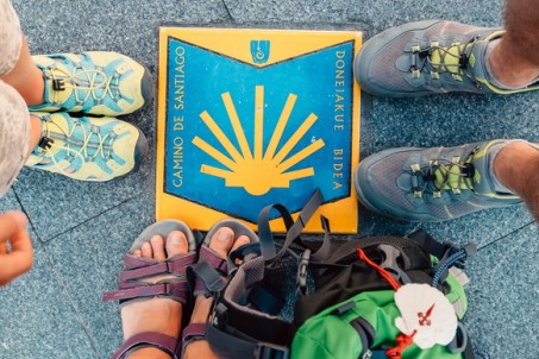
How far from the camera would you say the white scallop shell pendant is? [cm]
Maybe 97.1 cm.
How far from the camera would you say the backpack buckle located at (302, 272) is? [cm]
Maybe 104.6 cm.
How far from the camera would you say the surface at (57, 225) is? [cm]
Maybe 119.5 cm.
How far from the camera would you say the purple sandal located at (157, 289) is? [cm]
Maybe 115.8 cm.
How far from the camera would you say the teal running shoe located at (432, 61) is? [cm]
Maybe 112.2 cm.
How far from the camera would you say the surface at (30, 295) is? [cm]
Maybe 119.0 cm.
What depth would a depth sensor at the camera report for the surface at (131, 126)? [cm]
About 117.2 cm from the camera.
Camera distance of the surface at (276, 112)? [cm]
Estimated at 118.7 cm.
